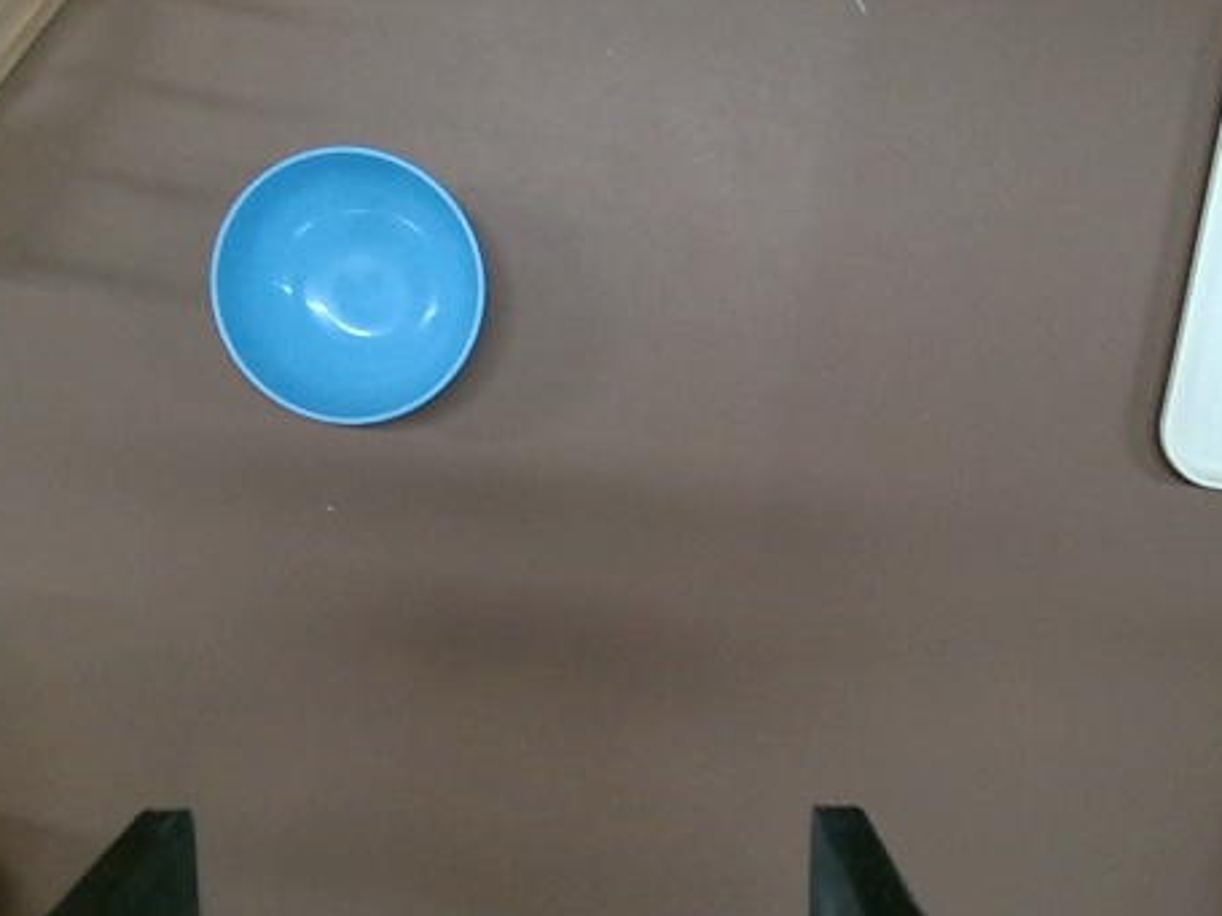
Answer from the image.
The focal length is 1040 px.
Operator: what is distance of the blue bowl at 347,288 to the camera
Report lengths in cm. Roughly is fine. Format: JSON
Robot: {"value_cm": 54}
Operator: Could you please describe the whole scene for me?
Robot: A shiny blue bowl sits empty on a brown, slightly creased surface, towards the upper left. Part of a white object with a rounded corner shows at the right edge, and a bit of something light tan, perhaps wooden, is in the top-left corner. Two dark gripper fingers reach in from the bottom of the picture.
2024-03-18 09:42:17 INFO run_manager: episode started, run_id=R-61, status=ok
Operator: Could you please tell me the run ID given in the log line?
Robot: The run ID is R-61.
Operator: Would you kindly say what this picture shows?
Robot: It shows a brown surface seen from above with an empty blue bowl, part of a white object at the right, and the dark tips of a gripper at the bottom.
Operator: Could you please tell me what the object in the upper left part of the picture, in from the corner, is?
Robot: It is an empty blue bowl.
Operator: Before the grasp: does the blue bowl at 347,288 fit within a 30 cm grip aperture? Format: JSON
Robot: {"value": true}
